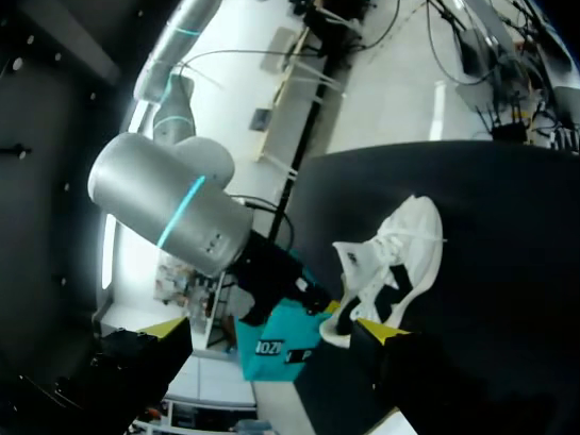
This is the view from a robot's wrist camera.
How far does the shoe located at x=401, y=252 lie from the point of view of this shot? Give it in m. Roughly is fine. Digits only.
0.29
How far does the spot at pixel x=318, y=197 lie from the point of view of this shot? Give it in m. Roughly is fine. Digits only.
0.77
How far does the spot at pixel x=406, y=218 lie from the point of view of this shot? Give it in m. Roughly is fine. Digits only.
0.31
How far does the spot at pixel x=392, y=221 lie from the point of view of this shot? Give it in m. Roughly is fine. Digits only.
0.32
